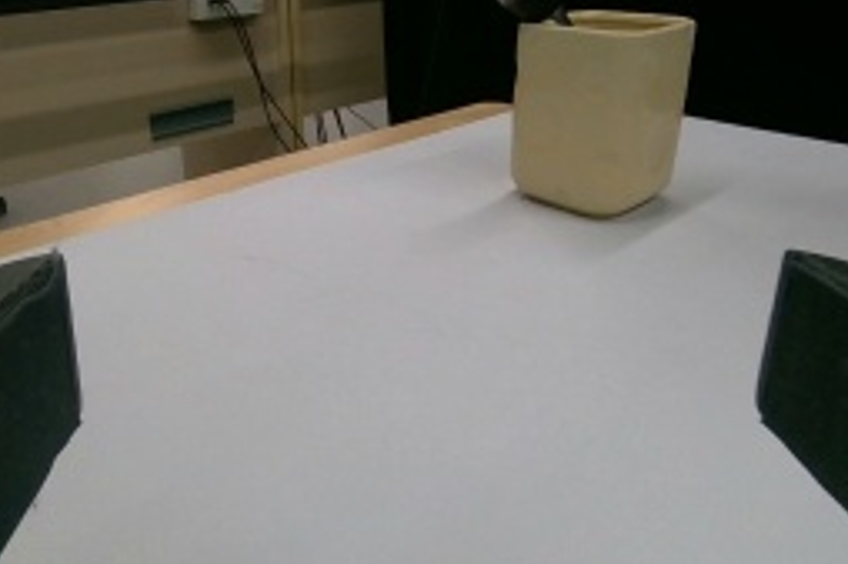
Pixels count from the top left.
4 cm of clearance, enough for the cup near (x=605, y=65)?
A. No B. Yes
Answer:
A.
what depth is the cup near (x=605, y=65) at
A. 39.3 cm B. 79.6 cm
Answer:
A.
